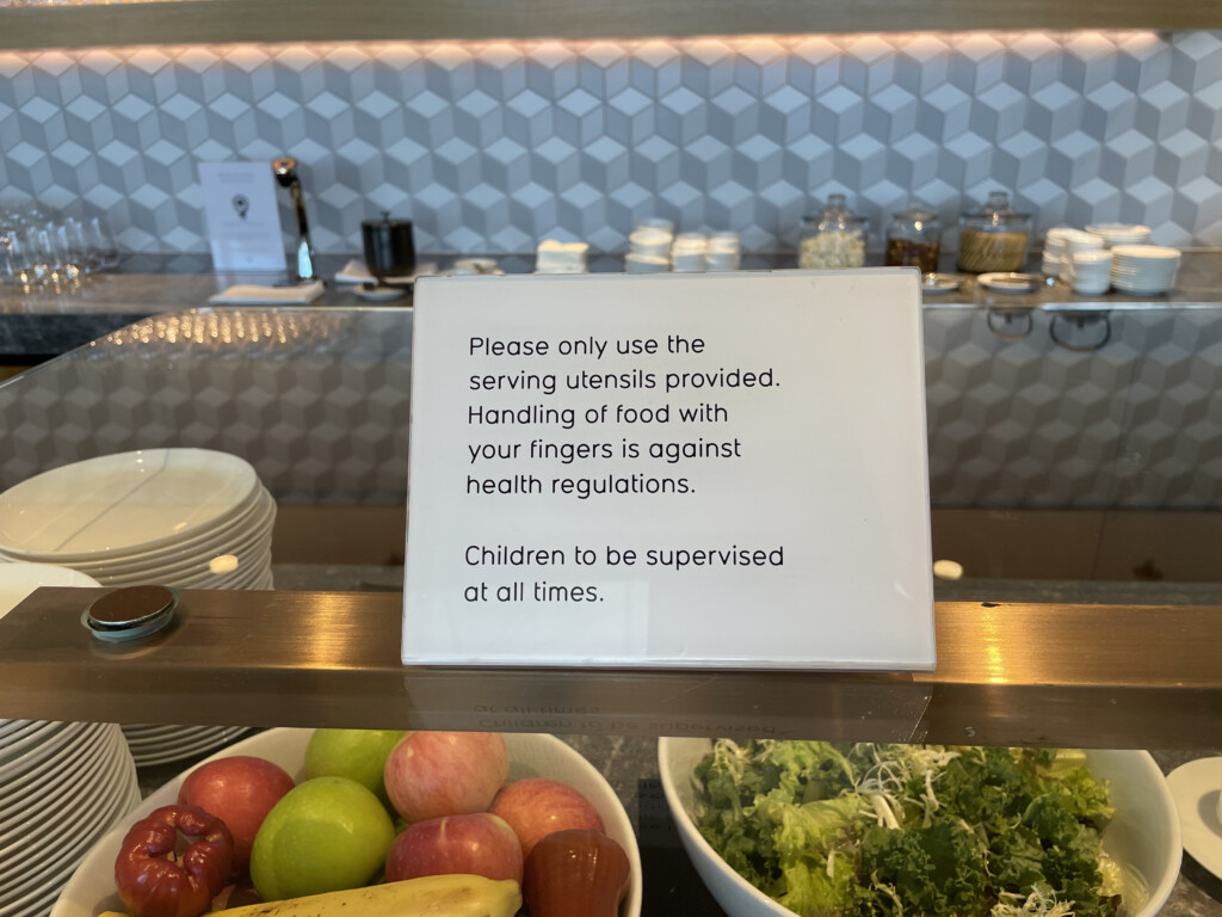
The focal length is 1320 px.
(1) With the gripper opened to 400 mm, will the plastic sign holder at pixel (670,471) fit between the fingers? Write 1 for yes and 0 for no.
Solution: 1
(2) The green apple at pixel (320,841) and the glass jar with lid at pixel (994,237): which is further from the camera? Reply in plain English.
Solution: Between the glass jar with lid at pixel (994,237) and the green apple at pixel (320,841), the one that lies farther from the camera is the glass jar with lid.
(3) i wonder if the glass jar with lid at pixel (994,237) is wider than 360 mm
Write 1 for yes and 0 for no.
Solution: 0
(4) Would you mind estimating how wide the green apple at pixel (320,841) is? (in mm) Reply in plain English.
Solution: The width across the green apple at pixel (320,841) works out to 82 mm.
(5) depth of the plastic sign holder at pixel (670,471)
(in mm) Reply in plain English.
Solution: The z-distance from the camera to the plastic sign holder at pixel (670,471) is 633 mm.
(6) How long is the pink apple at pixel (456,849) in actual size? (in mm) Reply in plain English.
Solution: The object referred to as the pink apple at pixel (456,849) is roughly 73 mm long.
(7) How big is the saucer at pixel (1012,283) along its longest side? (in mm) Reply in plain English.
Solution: From one end to the other, the saucer at pixel (1012,283) is roughly 130 mm.
